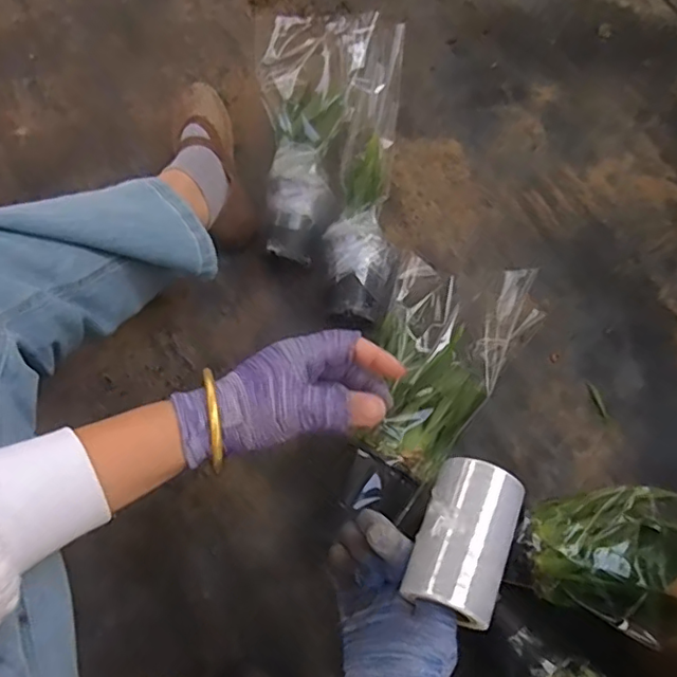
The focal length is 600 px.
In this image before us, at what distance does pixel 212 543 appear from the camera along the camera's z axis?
0.68 meters

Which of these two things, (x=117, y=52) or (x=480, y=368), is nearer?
(x=480, y=368)

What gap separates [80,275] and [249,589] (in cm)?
37.4

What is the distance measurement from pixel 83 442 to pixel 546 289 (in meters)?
0.60

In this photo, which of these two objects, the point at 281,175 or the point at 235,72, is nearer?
the point at 281,175

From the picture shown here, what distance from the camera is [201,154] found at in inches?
28.95

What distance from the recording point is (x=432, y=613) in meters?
0.40

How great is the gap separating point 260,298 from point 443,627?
0.49 meters

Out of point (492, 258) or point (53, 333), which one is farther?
point (492, 258)

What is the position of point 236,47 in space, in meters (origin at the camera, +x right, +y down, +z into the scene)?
(-0.156, -0.446, 0.919)

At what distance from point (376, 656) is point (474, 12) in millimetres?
877

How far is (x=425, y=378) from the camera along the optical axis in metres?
0.62

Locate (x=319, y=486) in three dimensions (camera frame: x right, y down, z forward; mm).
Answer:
(-21, 168, 685)

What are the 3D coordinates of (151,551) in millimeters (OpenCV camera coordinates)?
(-210, 240, 676)

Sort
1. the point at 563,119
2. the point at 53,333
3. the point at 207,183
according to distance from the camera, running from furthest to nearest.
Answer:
the point at 563,119
the point at 207,183
the point at 53,333

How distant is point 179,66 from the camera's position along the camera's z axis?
90.3cm

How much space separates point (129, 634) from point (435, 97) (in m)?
0.80

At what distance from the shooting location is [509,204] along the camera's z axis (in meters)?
0.81

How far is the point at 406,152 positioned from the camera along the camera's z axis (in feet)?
2.76

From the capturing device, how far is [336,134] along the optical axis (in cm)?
77.7

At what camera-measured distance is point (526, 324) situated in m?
0.71

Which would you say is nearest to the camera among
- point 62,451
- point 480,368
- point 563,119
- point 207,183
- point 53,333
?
point 62,451

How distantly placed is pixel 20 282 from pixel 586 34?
83.7 cm
